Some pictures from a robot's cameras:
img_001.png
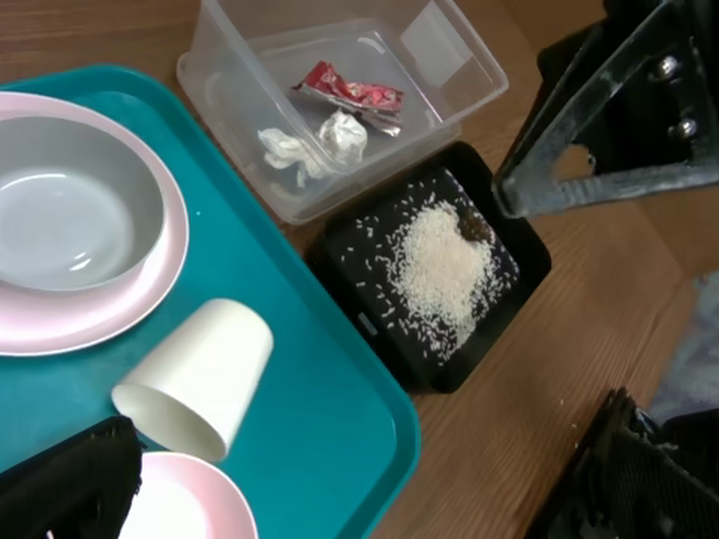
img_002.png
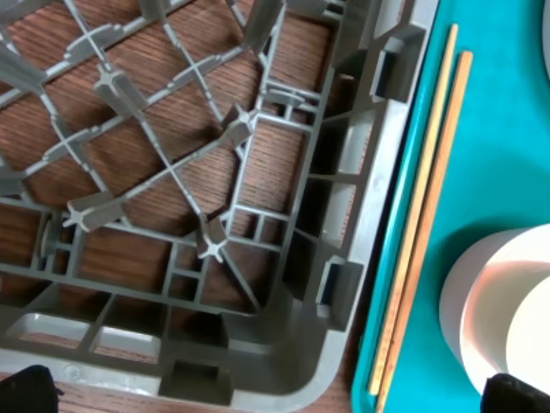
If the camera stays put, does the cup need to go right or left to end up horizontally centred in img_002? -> left
